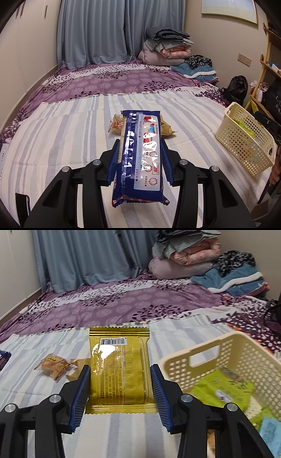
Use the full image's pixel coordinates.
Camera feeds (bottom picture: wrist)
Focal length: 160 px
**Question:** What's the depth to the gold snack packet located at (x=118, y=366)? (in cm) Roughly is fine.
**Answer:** 12 centimeters

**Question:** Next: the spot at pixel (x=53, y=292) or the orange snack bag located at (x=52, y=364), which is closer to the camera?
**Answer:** The orange snack bag located at (x=52, y=364)

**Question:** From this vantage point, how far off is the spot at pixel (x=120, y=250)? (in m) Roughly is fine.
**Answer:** 1.25 meters

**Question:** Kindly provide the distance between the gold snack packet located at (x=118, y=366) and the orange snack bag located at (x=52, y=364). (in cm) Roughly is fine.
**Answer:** 35 centimeters

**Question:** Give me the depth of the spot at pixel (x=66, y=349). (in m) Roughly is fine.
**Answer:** 0.52 meters

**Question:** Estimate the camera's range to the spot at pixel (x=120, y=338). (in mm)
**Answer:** 129 millimeters

